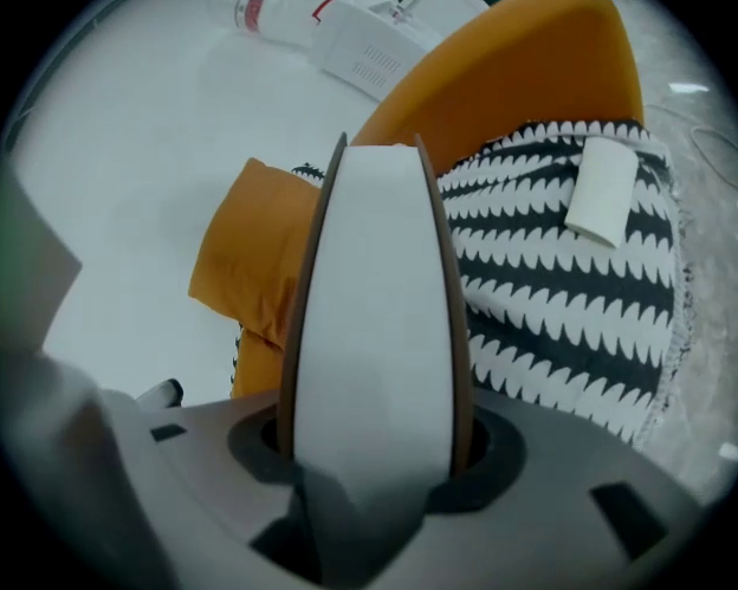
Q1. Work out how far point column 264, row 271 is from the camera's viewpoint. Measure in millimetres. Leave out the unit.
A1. 303

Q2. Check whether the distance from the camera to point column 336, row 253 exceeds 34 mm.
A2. Yes

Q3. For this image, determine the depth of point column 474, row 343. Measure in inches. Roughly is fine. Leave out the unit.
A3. 7

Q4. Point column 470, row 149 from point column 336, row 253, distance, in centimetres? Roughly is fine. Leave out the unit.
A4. 30

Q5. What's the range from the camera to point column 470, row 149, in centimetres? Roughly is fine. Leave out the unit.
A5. 21

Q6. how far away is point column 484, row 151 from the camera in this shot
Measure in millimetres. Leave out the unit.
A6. 195

